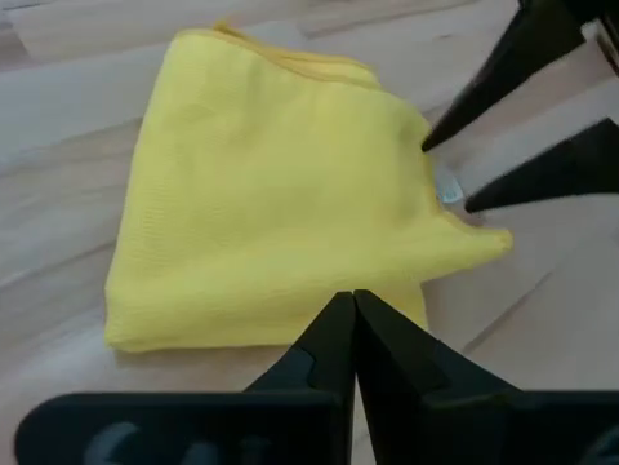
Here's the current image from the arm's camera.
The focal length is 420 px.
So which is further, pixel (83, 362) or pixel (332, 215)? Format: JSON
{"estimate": "pixel (332, 215)"}
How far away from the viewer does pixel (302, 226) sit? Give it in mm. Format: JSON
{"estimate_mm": 178}
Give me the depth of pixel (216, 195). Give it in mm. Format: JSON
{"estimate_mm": 168}
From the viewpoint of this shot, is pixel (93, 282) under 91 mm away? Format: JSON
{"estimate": false}
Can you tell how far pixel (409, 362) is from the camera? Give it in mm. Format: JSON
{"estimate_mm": 67}
